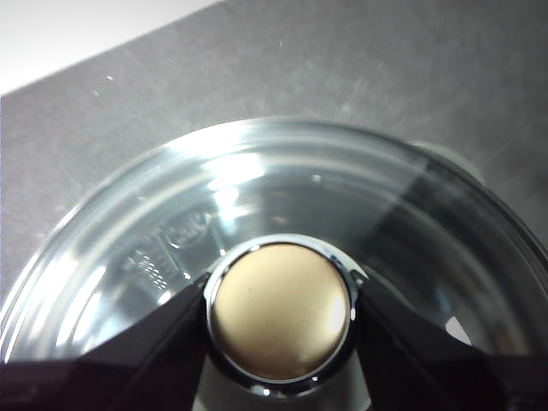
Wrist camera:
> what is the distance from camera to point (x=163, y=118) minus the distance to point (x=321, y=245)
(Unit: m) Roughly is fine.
0.33
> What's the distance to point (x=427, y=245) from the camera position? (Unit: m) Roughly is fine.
0.18
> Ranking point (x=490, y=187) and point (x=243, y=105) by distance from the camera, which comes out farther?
point (x=243, y=105)
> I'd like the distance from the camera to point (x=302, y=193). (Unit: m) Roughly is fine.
0.19
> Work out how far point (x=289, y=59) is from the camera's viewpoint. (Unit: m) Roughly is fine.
0.50
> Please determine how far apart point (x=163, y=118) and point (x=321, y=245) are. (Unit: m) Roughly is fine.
0.38
